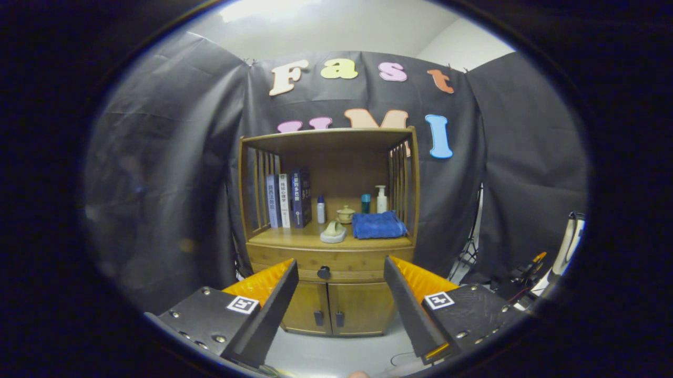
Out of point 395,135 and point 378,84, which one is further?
point 378,84

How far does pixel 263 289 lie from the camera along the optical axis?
8.8 cm

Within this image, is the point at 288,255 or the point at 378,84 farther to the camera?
the point at 378,84

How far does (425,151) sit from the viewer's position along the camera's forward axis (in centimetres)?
85.4

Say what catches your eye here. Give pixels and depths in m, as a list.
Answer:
- pump bottle (381,199): 0.738 m

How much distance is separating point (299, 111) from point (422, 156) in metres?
0.743

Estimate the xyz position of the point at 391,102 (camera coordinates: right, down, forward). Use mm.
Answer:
(294, -618, 817)

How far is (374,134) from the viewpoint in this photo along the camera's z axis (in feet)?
1.622

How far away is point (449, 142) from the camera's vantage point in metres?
0.839

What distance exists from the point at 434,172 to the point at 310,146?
686mm

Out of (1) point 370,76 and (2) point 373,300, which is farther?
(1) point 370,76

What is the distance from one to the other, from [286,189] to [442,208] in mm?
852

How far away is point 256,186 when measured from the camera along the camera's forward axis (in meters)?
0.583

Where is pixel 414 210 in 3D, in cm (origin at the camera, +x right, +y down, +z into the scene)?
(21.7, 4.8, 47.3)

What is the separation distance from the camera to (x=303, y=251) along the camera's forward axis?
480mm

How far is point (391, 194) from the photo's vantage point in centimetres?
74.2

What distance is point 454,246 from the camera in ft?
3.235

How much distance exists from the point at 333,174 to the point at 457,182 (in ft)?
2.389
